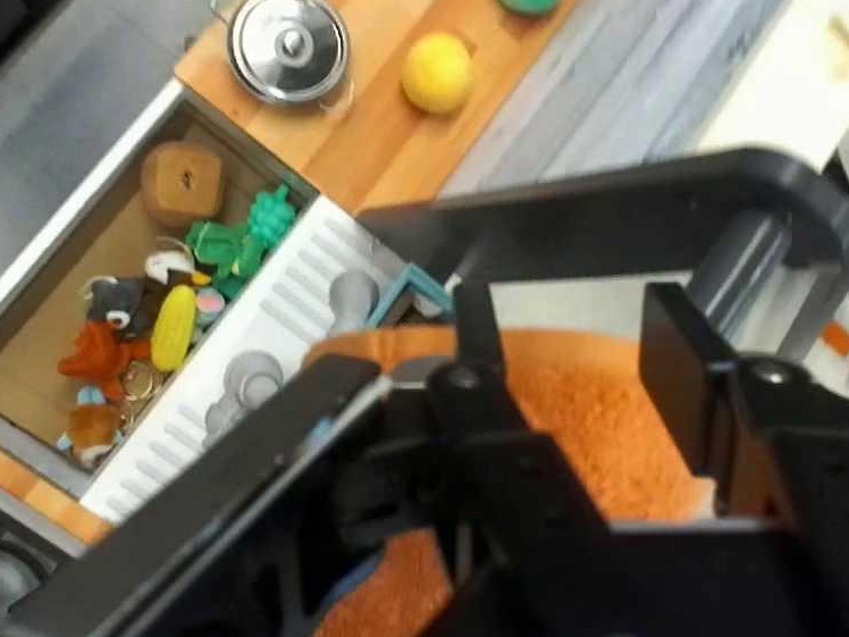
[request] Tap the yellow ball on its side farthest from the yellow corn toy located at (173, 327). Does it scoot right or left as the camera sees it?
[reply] Left.
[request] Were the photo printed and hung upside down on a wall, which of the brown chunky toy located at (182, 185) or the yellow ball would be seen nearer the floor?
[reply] The yellow ball.
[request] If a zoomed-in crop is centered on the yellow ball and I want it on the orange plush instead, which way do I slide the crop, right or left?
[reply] Left.
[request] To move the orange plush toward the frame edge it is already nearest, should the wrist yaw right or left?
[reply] Right.
